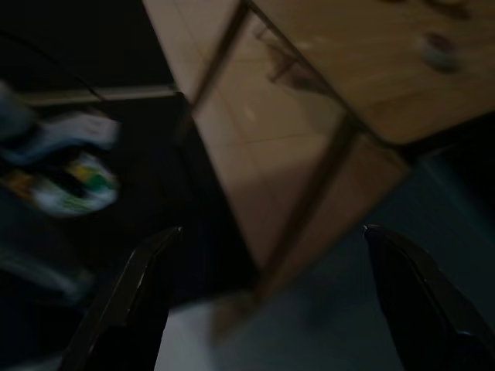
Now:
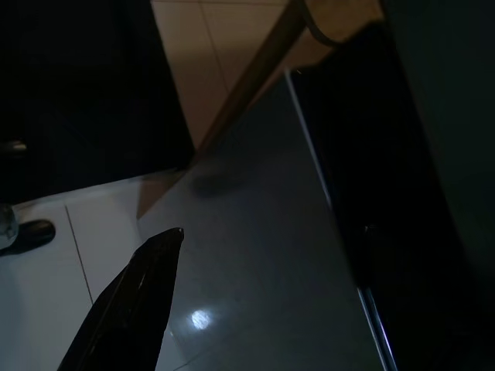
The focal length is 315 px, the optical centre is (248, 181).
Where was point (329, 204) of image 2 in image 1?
out of view
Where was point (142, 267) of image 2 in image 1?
on the gripper
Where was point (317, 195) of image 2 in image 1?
out of view
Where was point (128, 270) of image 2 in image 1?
on the gripper
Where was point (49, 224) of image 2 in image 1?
out of view
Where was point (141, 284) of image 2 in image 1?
on the gripper
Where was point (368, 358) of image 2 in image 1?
out of view
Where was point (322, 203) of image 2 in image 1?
out of view
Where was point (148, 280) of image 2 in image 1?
on the gripper
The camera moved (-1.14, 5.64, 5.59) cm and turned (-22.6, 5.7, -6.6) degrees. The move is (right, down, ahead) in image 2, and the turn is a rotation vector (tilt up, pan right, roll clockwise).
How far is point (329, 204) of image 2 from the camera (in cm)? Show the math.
Same point in image 1: out of view, so can't triangulate
Estimated depth ≈ 11.9 cm
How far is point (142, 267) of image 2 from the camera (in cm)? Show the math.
Same point in image 1: it moves with the camera, so can't triangulate
Estimated depth ≈ 8.0 cm
